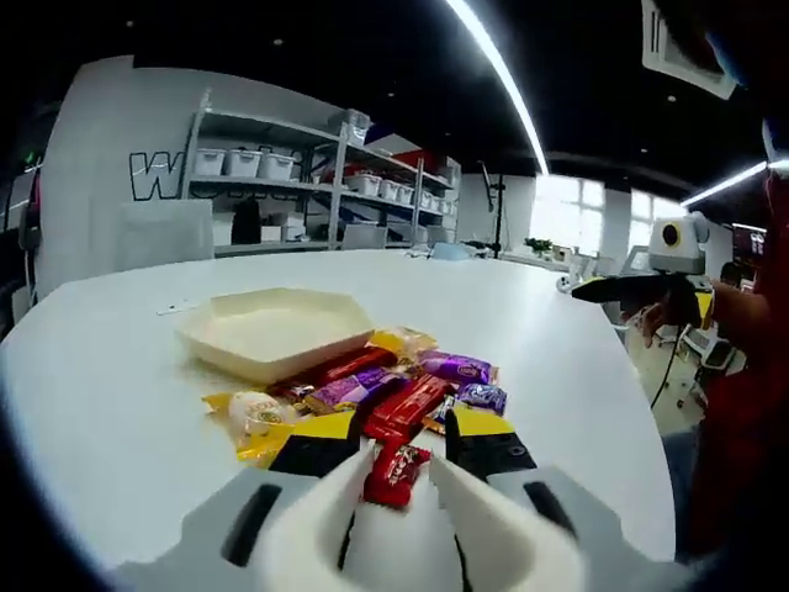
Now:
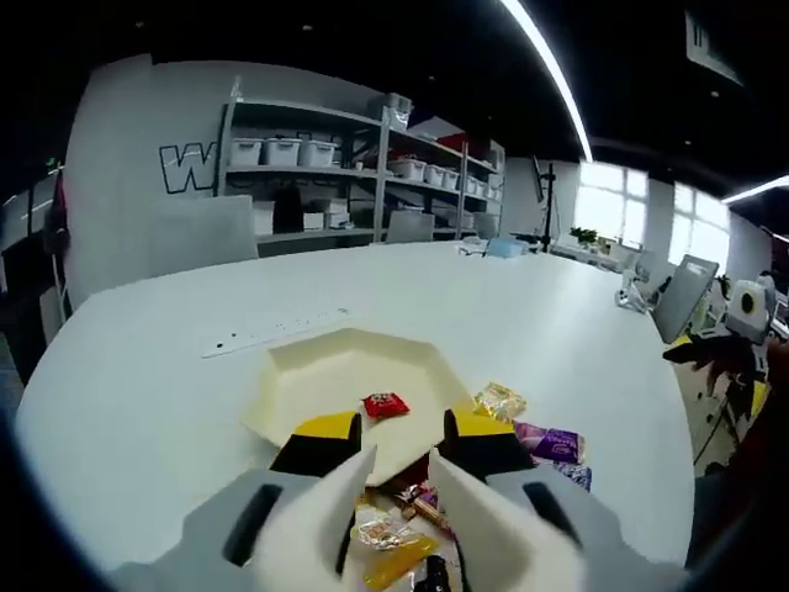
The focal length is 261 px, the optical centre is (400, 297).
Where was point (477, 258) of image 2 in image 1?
[422, 260]
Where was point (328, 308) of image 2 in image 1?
[271, 287]
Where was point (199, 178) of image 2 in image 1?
[164, 187]
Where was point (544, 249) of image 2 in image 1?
[495, 256]
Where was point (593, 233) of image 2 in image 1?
[548, 243]
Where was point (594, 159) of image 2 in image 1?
[550, 172]
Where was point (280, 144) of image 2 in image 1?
[242, 156]
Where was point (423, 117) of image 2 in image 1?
[381, 134]
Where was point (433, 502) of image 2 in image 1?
[324, 396]
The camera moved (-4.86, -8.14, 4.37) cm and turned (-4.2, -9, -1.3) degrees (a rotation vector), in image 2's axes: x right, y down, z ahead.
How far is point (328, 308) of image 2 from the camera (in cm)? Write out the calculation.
In image 1: (271, 287)
Lens distortion: too large to triangulate
Depth ≈ 46.5 cm
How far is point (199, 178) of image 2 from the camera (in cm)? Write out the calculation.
In image 1: (164, 187)
Lens distortion: too large to triangulate
Depth ≈ 157.6 cm
